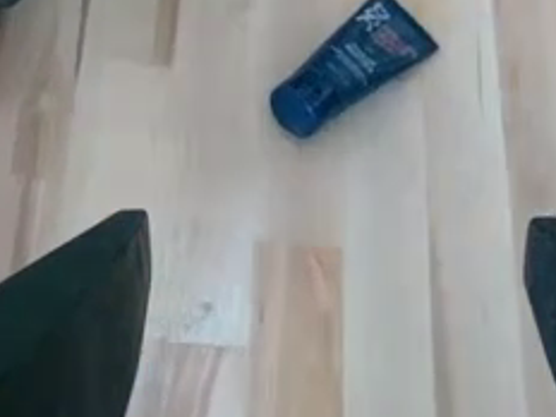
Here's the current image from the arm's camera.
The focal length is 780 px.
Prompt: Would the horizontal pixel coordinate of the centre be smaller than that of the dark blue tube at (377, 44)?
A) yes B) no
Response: A)

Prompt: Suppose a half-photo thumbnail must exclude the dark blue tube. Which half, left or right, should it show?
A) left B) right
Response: A)

